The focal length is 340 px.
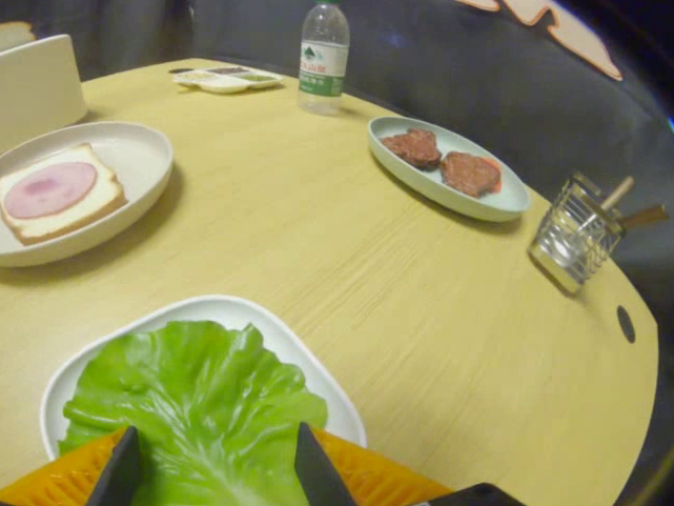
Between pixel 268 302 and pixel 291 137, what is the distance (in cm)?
26.4

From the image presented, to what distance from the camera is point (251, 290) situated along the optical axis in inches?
8.27

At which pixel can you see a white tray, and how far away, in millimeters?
(216, 304), 184 millimeters

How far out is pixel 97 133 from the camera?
277 millimetres

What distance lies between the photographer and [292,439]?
13.2 centimetres

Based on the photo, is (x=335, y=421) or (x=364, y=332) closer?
(x=335, y=421)

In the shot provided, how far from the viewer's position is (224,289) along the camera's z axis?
0.674 ft

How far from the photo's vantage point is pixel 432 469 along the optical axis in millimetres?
152

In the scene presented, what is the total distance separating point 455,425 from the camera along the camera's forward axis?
17.5 cm

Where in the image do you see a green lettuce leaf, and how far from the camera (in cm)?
(199,430), 11.8 cm

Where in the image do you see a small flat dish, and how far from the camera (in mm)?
(225, 79), 499 mm

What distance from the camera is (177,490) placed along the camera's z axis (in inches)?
3.78

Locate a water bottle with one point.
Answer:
[325, 57]

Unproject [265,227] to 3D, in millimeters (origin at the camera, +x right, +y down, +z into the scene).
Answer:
(-53, -22, 258)

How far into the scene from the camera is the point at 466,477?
5.93 inches

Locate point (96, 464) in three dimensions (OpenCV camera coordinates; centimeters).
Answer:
(-7.8, 8.4, 7.5)

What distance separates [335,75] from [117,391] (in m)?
0.468

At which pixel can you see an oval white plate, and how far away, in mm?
(142, 149), 278 mm

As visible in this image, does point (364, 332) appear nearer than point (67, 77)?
Yes

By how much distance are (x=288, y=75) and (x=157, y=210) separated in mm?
660

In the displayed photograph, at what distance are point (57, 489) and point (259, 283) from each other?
176mm

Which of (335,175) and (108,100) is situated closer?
(335,175)
